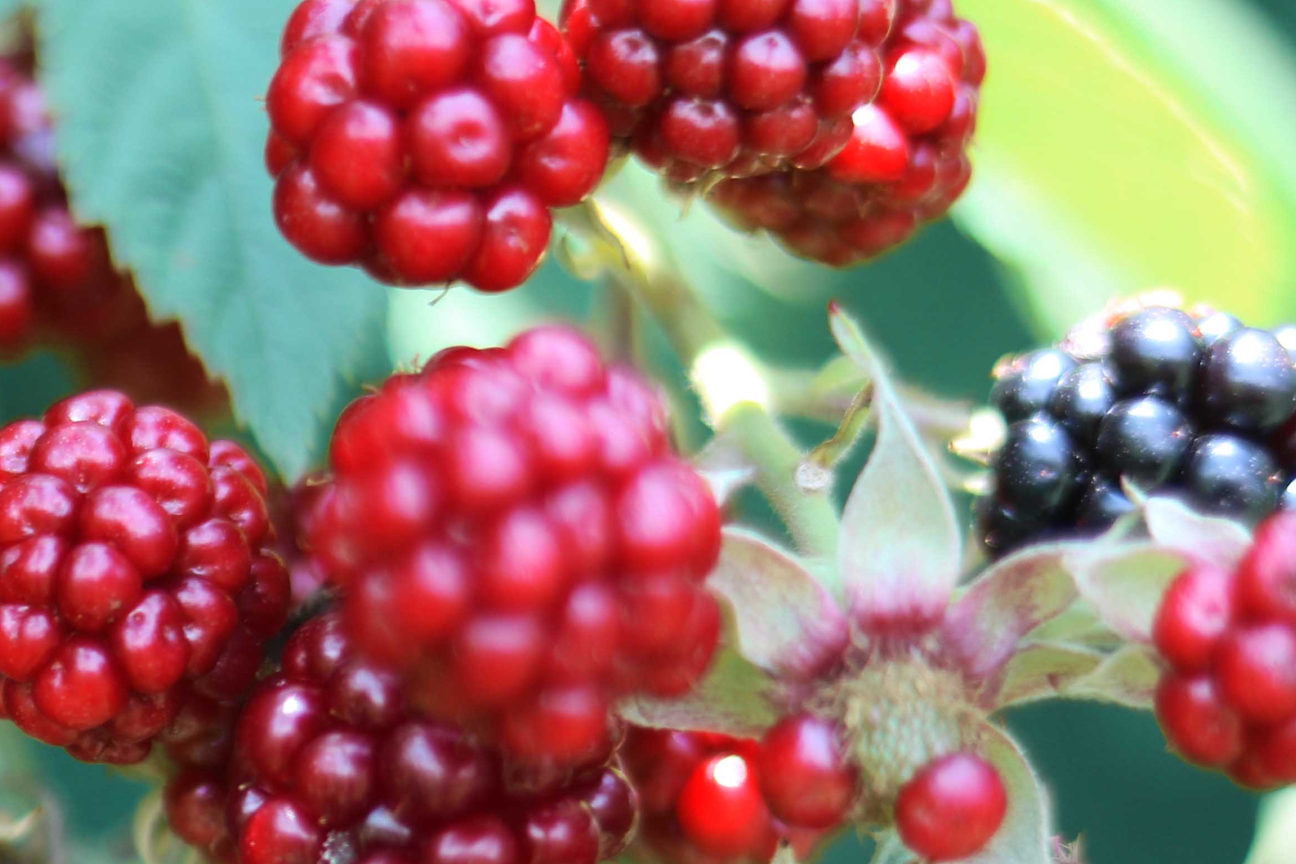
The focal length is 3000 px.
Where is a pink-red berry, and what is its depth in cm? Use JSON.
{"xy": [524, 540], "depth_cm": 11.5}
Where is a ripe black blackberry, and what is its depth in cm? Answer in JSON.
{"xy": [1171, 423], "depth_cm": 14.4}
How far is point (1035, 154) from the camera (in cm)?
18.5
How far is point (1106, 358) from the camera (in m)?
0.148
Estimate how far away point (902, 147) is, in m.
0.148
